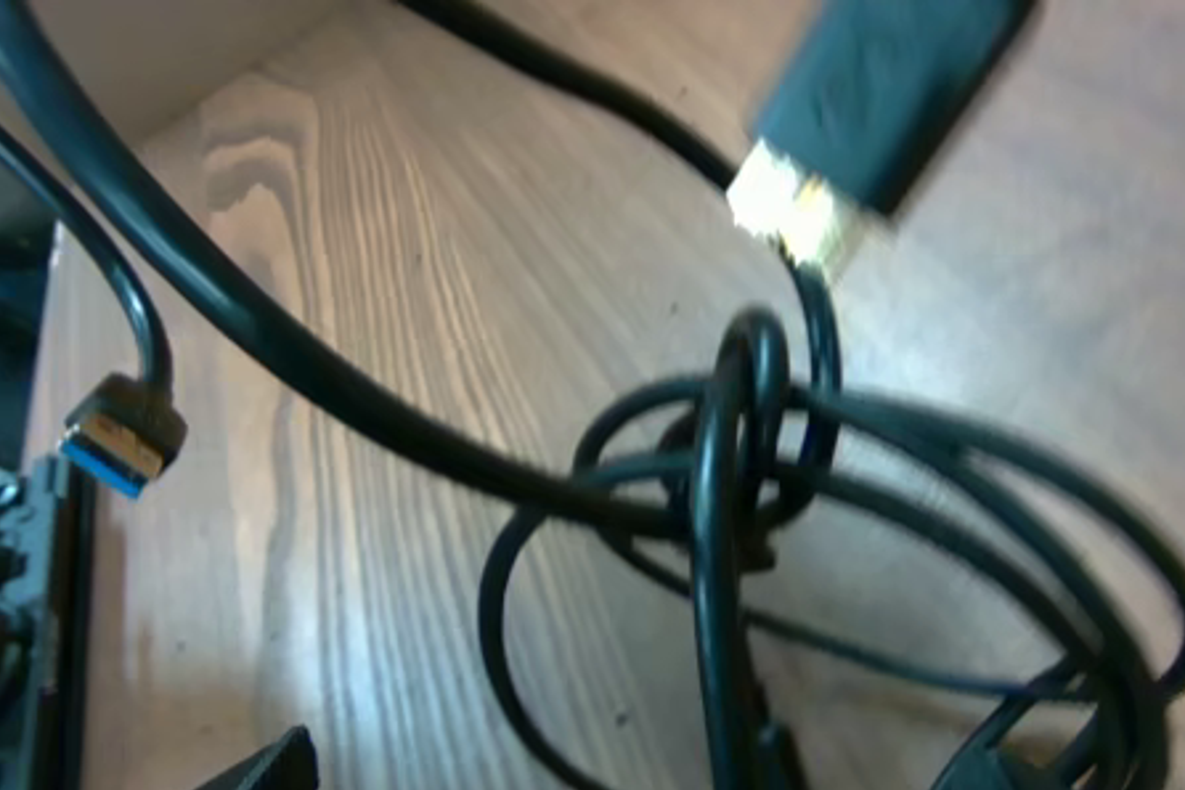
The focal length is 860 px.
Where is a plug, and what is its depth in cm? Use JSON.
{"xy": [897, 56], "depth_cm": 6.5}
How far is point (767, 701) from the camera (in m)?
0.26
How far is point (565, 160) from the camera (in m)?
0.46
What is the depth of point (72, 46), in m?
0.67
